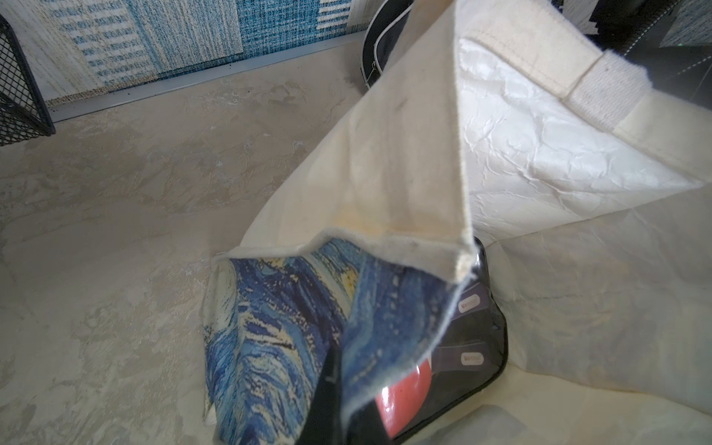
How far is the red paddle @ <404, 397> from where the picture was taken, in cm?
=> 23.3 cm.
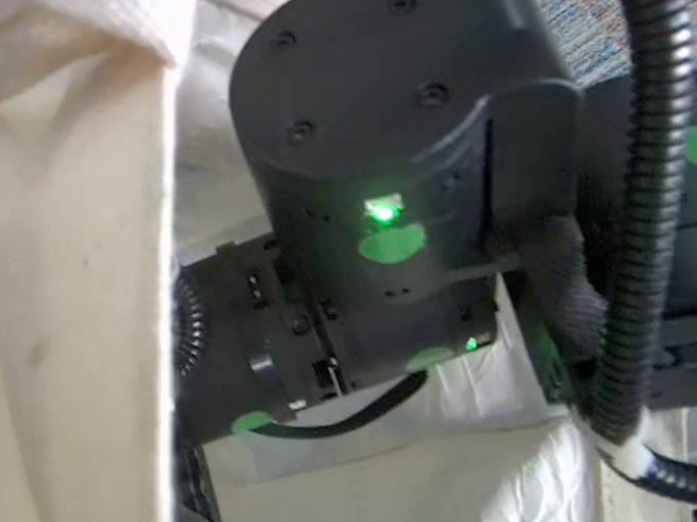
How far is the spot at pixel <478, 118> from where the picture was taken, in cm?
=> 15.1 cm.
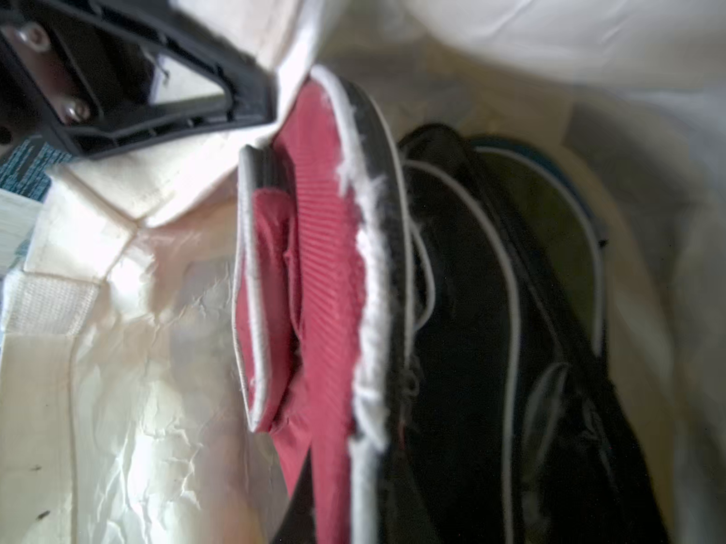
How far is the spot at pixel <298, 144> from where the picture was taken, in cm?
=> 9.0 cm.
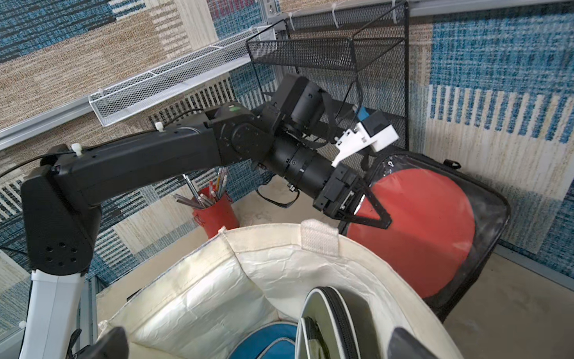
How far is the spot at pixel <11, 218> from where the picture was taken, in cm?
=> 53.1 cm.
